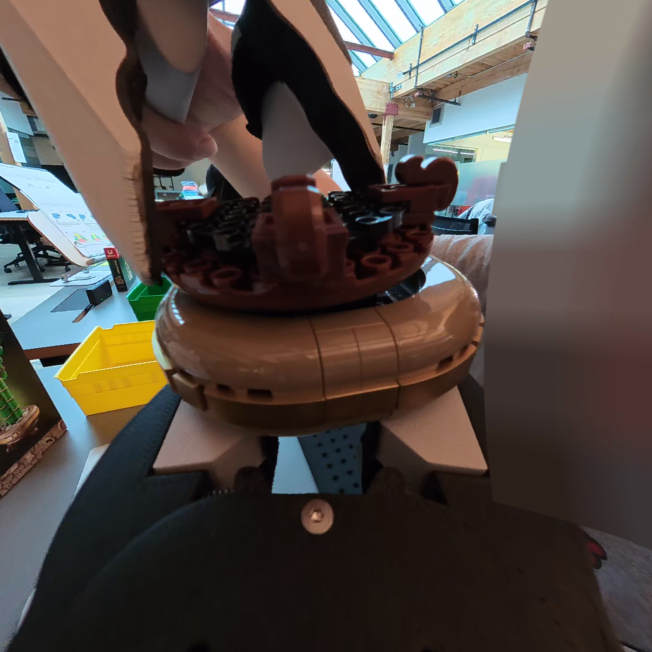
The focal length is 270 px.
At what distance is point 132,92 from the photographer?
6.4cm

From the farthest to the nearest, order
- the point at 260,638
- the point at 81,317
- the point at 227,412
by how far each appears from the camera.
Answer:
the point at 81,317 → the point at 227,412 → the point at 260,638

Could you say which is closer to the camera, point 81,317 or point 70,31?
point 70,31

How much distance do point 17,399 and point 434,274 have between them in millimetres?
610

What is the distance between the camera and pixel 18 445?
409 mm

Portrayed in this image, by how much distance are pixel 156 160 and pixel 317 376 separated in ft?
0.514

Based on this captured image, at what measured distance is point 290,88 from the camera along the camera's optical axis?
0.107 metres

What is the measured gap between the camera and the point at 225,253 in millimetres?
63

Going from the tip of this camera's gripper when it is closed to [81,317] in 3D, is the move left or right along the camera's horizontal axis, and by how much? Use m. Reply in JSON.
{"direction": "left", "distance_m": 0.784}

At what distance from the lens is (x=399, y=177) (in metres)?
0.080

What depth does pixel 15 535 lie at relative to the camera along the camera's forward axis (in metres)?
0.344

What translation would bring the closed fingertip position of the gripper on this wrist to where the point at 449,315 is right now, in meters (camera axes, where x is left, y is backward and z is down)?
(-0.029, 0.089, 0.012)

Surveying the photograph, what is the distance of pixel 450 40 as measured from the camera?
15.313ft

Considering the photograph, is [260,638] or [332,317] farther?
[332,317]

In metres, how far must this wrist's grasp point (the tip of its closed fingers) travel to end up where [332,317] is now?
0.093

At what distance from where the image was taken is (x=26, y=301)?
281.5cm

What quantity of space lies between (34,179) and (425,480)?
1.743 meters

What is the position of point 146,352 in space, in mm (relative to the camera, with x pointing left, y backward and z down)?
(447, -680, 67)

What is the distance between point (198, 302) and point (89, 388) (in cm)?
60.1

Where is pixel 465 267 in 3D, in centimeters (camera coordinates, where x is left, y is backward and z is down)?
(-16.9, -33.0, -7.1)

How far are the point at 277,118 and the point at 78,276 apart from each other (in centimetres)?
154.9

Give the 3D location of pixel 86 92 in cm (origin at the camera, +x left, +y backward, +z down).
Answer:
(4.7, -5.4, -4.6)

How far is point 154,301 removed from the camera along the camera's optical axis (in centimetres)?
78.1

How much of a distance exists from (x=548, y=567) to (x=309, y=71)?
151 millimetres

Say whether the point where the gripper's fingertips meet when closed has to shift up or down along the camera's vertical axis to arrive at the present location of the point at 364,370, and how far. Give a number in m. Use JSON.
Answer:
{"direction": "down", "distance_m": 0.024}

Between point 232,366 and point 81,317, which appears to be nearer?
point 232,366

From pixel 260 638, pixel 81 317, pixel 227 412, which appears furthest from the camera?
pixel 81 317
